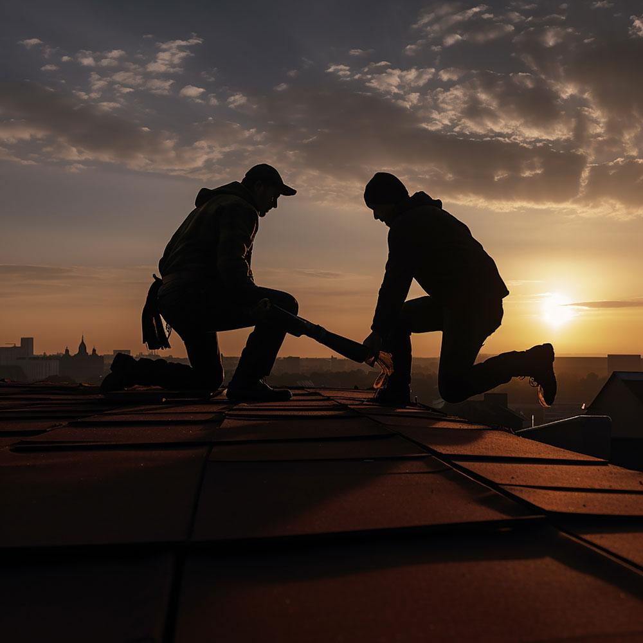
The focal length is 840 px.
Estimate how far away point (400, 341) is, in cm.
406.8
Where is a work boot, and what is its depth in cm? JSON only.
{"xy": [255, 391], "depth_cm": 385.5}
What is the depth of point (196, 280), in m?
3.90
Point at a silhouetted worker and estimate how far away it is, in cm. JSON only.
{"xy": [445, 303], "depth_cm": 382.1}
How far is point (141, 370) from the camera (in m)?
3.93
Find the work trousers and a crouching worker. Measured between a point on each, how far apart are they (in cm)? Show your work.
Work trousers: at (224, 316), depth ≈ 395.2 cm
Crouching worker: at (214, 295), depth ≈ 392.9 cm
Difference across the image ≈ 10.5 cm
Depth difference = 395.2 - 392.9 = 2.3 cm
Straight-line distance = sqrt(difference across the image^2 + depth difference^2) = sqrt(10.5^2 + 2.3^2) = 10.7 cm
